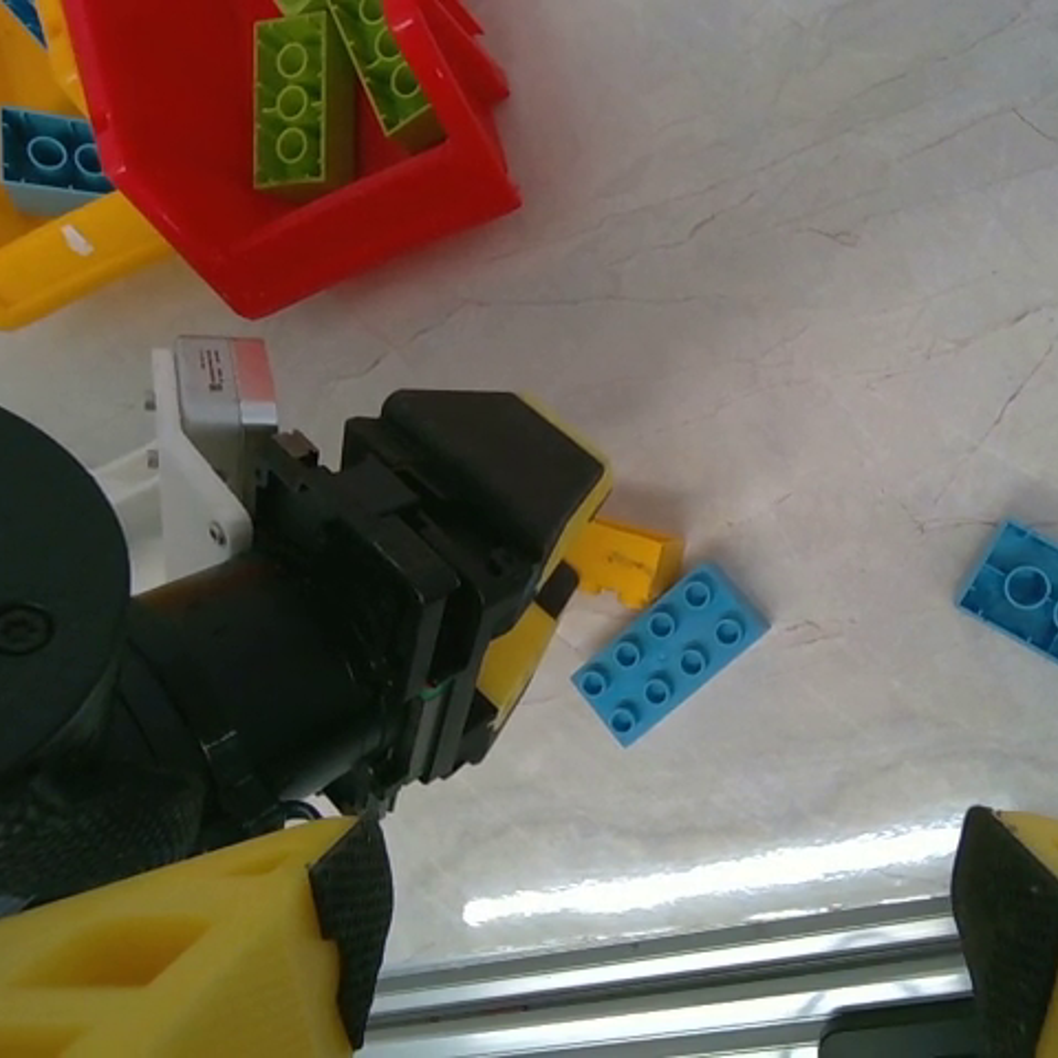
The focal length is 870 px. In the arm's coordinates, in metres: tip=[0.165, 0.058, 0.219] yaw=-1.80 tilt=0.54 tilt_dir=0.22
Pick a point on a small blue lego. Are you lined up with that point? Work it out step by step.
Small blue lego: at (702, 622)
Going straight down, the gripper lands at: (822, 647)
Offset right in the image ≈ -0.038 m
Offset up in the image ≈ 0.010 m
Image right, in the arm's axes = (cos(yaw), sin(yaw)) = (cos(-1.80), sin(-1.80)) = (-0.227, -0.974)
Image up, in the arm's axes = (-sin(yaw), cos(yaw)) = (0.974, -0.227)
Move = offset right × image right + offset up × image up = -0.038 × (-0.227, -0.974) + 0.010 × (0.974, -0.227) = (0.018, 0.035) m
Goal = tip + move = (0.165, 0.058) + (0.018, 0.035) = (0.183, 0.093) m
Distance to move = √(0.018² + 0.035²) = 0.039 m
Lined up (within 0.02 m)? 0.039 ≥ 0.02, so no
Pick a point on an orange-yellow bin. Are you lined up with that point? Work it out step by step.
Orange-yellow bin: at (27, 265)
Going straight down, the gripper lands at: (822, 647)
Offset right in the image ≈ -0.304 m
Offset up in the image ≈ 0.151 m
Image right, in the arm's axes = (cos(yaw), sin(yaw)) = (cos(-1.80), sin(-1.80)) = (-0.227, -0.974)
Image up, in the arm's axes = (-sin(yaw), cos(yaw)) = (0.974, -0.227)
Move = offset right × image right + offset up × image up = -0.304 × (-0.227, -0.974) + 0.151 × (0.974, -0.227) = (0.216, 0.262) m
Goal = tip + move = (0.165, 0.058) + (0.216, 0.262) = (0.381, 0.320) m
Distance to move = √(0.216² + 0.262²) = 0.340 m
Lined up (within 0.02 m)? 0.340 ≥ 0.02, so no
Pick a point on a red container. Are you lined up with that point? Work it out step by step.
Red container: at (164, 67)
Going straight down, the gripper lands at: (822, 647)
Offset right in the image ≈ -0.226 m
Offset up in the image ≈ 0.211 m
Image right, in the arm's axes = (cos(yaw), sin(yaw)) = (cos(-1.80), sin(-1.80)) = (-0.227, -0.974)
Image up, in the arm's axes = (-sin(yaw), cos(yaw)) = (0.974, -0.227)
Move = offset right × image right + offset up × image up = -0.226 × (-0.227, -0.974) + 0.211 × (0.974, -0.227) = (0.257, 0.172) m
Goal = tip + move = (0.165, 0.058) + (0.257, 0.172) = (0.422, 0.230) m
Distance to move = √(0.257² + 0.172²) = 0.309 m
Lined up (within 0.02 m)? 0.309 ≥ 0.02, so no
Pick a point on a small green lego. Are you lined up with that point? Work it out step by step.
Small green lego: at (305, 93)
Going straight down, the gripper lands at: (822, 647)
Offset right in the image ≈ -0.185 m
Offset up in the image ≈ 0.207 m
Image right, in the arm's axes = (cos(yaw), sin(yaw)) = (cos(-1.80), sin(-1.80)) = (-0.227, -0.974)
Image up, in the arm's axes = (-sin(yaw), cos(yaw)) = (0.974, -0.227)
Move = offset right × image right + offset up × image up = -0.185 × (-0.227, -0.974) + 0.207 × (0.974, -0.227) = (0.244, 0.133) m
Goal = tip + move = (0.165, 0.058) + (0.244, 0.133) = (0.409, 0.191) m
Distance to move = √(0.244² + 0.133²) = 0.278 m
Lined up (within 0.02 m)? 0.278 ≥ 0.02, so no
